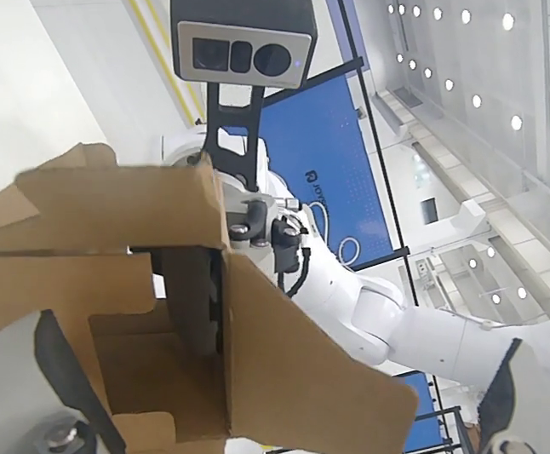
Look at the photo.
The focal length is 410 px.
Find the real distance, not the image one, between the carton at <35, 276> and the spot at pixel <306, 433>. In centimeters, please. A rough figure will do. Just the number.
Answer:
9
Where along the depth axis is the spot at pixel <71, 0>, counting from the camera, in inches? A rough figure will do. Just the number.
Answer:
80
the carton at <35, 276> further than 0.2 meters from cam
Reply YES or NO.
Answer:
NO
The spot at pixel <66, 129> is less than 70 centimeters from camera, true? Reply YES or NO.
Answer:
YES
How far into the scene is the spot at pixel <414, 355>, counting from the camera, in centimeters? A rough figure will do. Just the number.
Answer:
47
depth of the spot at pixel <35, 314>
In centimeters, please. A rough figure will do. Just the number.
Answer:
10
